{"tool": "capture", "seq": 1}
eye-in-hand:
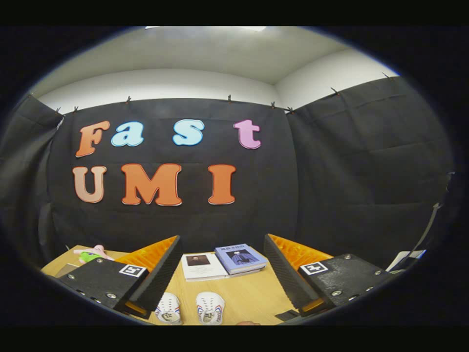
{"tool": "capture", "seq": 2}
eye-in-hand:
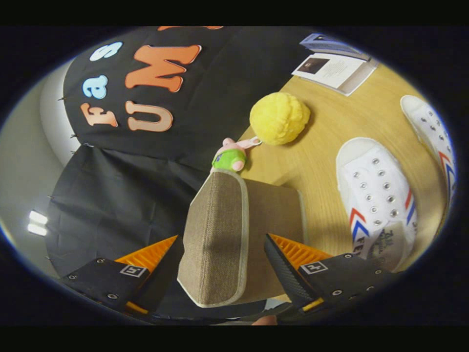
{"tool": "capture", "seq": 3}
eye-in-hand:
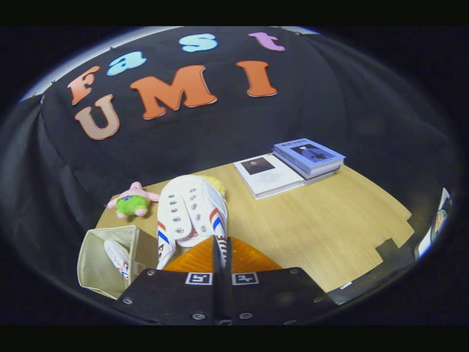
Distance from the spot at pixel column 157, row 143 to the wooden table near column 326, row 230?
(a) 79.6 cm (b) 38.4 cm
a
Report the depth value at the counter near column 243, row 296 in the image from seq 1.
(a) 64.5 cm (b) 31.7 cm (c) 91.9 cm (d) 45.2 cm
d
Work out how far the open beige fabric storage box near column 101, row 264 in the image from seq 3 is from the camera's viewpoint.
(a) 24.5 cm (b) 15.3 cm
a
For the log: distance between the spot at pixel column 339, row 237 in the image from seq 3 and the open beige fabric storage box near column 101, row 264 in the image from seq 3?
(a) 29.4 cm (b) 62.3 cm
b
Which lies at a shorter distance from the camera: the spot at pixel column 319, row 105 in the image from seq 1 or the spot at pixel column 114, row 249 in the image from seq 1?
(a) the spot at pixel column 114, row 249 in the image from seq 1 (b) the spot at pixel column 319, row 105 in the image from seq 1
a
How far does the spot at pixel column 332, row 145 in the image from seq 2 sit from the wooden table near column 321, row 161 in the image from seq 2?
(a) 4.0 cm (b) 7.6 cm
a
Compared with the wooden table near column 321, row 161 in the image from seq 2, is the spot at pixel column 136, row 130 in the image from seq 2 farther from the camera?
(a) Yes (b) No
a
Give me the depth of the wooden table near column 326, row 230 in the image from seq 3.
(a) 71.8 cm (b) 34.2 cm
b
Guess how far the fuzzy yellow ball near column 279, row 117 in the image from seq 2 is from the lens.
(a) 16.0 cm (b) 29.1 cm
b
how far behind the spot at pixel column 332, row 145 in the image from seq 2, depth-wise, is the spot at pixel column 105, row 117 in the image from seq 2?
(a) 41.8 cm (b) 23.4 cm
a
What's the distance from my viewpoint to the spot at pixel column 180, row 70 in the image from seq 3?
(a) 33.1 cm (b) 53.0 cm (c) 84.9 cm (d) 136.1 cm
b
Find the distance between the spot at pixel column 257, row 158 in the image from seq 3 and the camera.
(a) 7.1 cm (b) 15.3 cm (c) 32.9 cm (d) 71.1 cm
d
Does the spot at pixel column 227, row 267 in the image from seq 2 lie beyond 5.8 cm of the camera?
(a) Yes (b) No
a
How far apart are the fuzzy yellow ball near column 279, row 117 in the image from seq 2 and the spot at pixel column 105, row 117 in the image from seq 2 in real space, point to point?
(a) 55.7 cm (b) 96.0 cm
b
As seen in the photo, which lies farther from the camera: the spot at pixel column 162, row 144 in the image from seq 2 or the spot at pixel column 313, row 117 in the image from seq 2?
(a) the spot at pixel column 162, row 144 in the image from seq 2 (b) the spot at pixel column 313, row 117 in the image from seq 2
a
